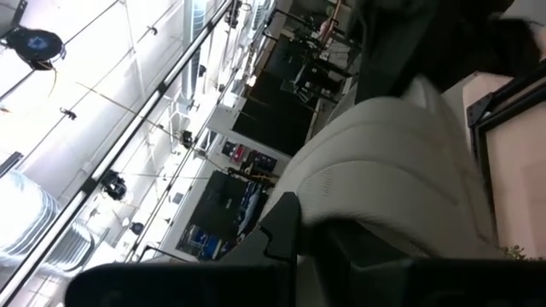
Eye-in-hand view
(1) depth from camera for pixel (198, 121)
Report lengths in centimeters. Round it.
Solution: Approx. 482 cm.
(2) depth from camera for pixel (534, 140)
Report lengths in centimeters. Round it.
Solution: Approx. 48 cm.
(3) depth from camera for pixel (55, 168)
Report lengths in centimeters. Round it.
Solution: Approx. 292 cm.
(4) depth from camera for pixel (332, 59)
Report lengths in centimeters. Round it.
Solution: Approx. 438 cm.
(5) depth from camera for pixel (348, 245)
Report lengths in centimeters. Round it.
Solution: Approx. 6 cm.
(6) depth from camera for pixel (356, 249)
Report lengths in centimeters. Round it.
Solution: Approx. 6 cm.
